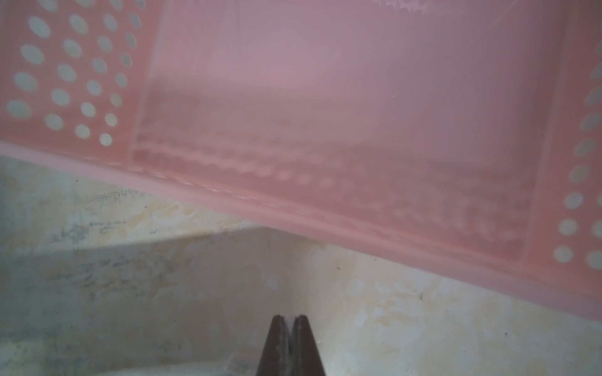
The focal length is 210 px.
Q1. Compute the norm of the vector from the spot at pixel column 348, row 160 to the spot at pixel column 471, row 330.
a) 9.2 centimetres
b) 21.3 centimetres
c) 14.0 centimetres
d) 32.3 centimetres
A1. c)

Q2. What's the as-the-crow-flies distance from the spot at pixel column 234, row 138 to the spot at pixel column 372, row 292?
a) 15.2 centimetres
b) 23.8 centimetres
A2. a)

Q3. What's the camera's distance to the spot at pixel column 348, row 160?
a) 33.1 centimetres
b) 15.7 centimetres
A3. b)

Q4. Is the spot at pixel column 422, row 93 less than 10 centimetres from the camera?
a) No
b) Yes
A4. a)

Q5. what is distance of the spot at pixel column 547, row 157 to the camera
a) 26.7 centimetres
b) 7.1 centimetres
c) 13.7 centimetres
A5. c)

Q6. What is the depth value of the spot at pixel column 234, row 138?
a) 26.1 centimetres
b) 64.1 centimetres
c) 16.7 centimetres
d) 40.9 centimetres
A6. c)

